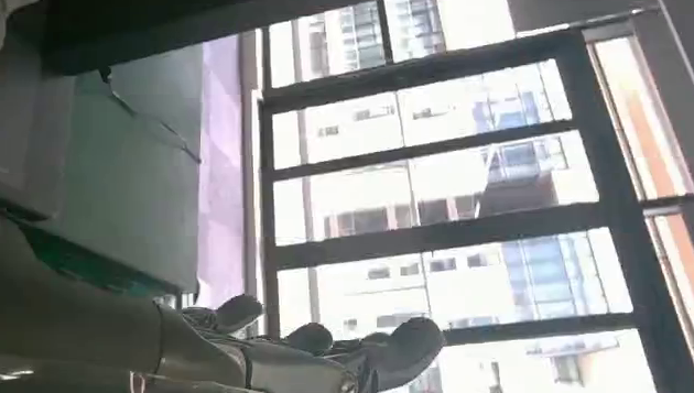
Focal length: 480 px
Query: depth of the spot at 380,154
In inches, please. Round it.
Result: 89 inches.
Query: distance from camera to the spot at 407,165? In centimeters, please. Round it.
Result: About 223 centimeters.
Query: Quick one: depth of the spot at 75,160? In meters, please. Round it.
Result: Roughly 0.46 meters from the viewpoint.
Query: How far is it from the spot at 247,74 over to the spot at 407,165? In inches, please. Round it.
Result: Looks like 33 inches.
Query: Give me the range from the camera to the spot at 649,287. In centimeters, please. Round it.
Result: The depth is 181 centimeters.
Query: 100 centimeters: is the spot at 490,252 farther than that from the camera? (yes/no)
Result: Yes
